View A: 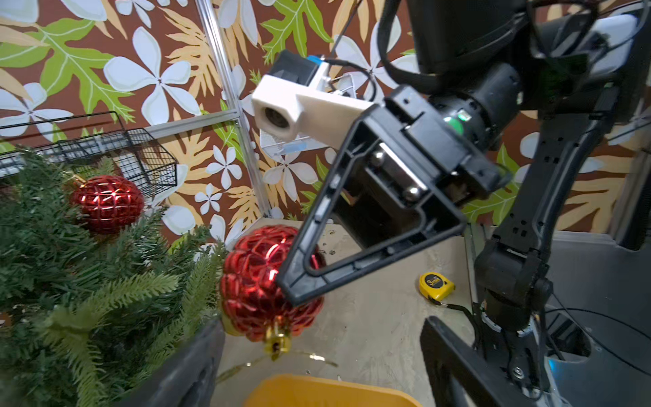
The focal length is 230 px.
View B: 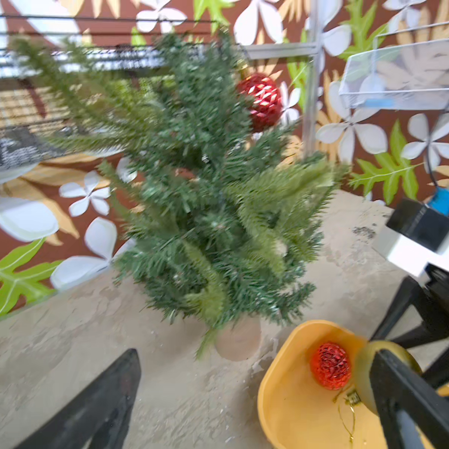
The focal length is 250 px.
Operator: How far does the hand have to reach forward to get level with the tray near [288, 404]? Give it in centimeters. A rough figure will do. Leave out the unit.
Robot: 13
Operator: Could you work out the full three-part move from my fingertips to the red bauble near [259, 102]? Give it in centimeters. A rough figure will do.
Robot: right: 0; up: 7; forward: 20
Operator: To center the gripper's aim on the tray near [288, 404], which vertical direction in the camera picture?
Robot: down
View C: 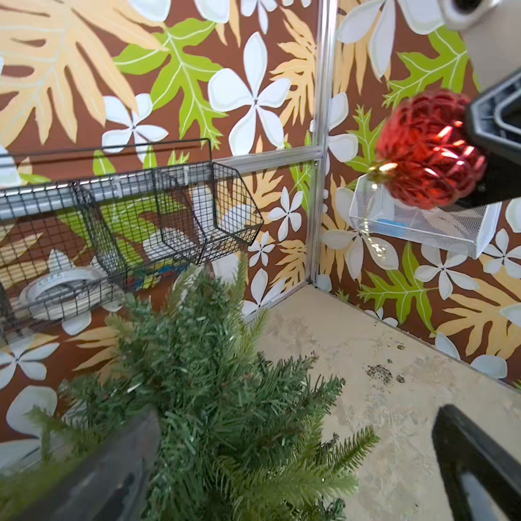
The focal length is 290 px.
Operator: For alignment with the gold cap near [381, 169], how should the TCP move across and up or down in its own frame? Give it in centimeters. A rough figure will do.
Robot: right: 4; up: 6
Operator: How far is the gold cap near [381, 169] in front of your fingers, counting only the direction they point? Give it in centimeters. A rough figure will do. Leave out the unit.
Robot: 8
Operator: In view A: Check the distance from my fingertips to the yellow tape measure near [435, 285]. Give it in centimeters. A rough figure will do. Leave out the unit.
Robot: 44
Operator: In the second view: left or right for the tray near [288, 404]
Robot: right
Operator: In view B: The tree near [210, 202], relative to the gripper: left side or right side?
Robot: left
